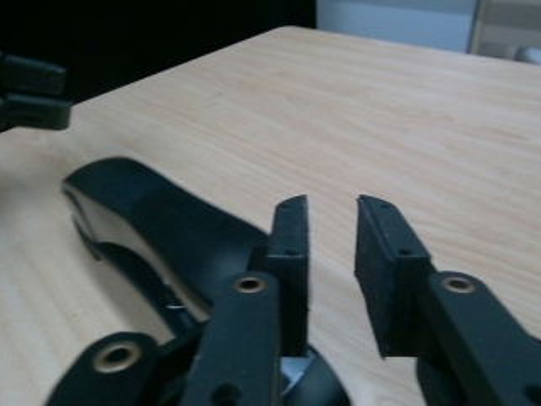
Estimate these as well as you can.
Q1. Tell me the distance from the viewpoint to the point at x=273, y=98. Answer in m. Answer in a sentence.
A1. From the viewpoint of this photo, the point at x=273, y=98 is 0.440 m away.

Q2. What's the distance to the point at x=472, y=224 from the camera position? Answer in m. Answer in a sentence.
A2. The camera sees the point at x=472, y=224 at a depth of 0.241 m.

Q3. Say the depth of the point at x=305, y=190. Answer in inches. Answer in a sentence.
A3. The camera is separated from the point at x=305, y=190 by 11.7 in.

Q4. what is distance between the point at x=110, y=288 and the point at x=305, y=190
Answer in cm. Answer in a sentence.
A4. distance from the point at x=110, y=288 to the point at x=305, y=190 is roughly 15.5 cm

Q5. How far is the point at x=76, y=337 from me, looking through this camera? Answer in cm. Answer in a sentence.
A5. Measured from the camera, the point at x=76, y=337 is 22.0 cm away.

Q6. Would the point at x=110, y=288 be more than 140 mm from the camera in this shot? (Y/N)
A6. Y

